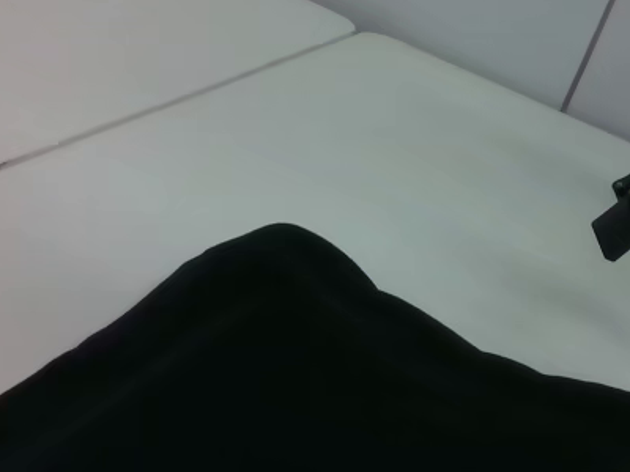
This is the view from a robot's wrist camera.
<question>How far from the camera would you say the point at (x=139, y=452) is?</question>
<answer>Close to 35.1 centimeters.</answer>
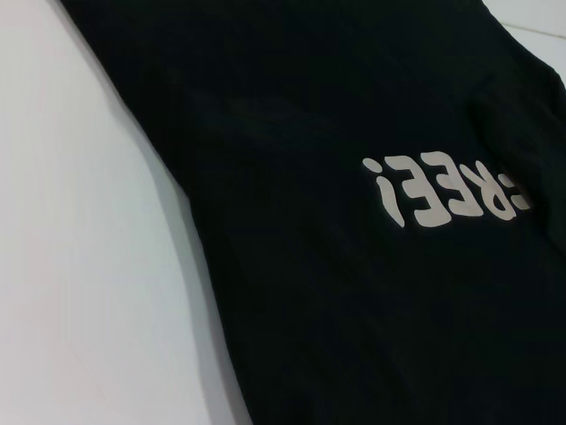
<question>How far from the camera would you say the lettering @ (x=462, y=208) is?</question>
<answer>Close to 37.0 centimeters.</answer>
